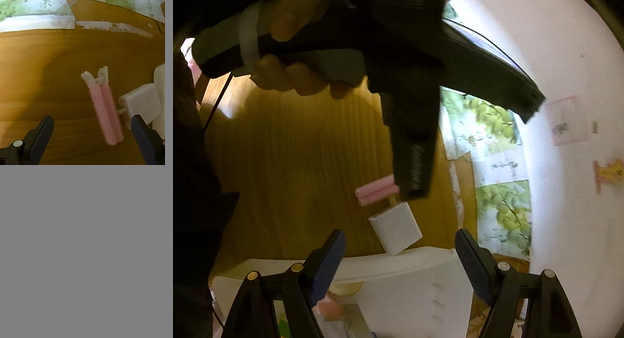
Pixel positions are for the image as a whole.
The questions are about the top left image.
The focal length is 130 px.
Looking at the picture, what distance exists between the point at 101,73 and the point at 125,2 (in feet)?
0.529

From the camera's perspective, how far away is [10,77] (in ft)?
0.494

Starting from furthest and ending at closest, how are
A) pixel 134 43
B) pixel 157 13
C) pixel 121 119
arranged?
pixel 157 13, pixel 134 43, pixel 121 119

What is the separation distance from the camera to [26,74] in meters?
0.157

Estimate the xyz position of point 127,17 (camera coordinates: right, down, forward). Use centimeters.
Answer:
(8.2, -12.0, 20.7)

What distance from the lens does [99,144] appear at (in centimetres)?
17.2

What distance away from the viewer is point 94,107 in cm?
17.6

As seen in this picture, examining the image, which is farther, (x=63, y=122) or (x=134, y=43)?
(x=134, y=43)

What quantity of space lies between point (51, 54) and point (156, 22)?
23.2cm

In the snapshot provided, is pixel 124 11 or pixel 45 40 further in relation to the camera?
pixel 124 11

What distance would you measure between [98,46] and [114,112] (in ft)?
0.319

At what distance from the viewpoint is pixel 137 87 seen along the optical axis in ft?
0.646

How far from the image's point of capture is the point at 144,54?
20.8 cm

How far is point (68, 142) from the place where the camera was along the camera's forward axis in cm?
16.2

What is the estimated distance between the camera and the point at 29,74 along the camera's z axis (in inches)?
6.21

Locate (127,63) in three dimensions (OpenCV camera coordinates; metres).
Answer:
(0.071, -0.029, 0.196)
